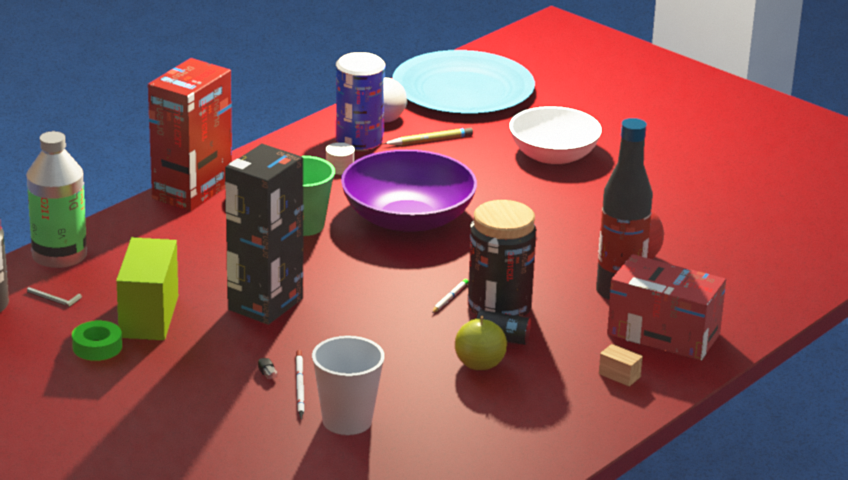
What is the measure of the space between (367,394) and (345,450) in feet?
0.217

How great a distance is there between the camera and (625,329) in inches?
104.01

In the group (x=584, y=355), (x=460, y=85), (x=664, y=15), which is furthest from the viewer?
(x=664, y=15)

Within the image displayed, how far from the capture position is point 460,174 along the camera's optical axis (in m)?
2.919

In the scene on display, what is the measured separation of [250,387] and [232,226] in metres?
0.203

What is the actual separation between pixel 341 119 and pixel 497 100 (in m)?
0.270

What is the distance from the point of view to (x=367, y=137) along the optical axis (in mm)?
3037

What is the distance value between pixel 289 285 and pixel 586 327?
36.2cm

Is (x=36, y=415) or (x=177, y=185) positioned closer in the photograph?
(x=36, y=415)

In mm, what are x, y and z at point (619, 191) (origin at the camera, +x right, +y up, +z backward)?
(234, 58, -2656)

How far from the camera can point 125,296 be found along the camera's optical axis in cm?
259.1

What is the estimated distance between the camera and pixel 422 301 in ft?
8.897

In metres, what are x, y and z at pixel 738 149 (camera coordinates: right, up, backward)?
(0.438, 0.126, -3.087)

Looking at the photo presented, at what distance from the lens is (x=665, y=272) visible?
263.6cm

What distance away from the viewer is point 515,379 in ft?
8.425

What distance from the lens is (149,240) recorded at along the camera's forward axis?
8.739 ft

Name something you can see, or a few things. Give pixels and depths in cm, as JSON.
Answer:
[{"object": "block", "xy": [620, 365], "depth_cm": 255.8}, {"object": "cylinder", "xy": [340, 156], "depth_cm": 297.4}]

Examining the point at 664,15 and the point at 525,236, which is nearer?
the point at 525,236
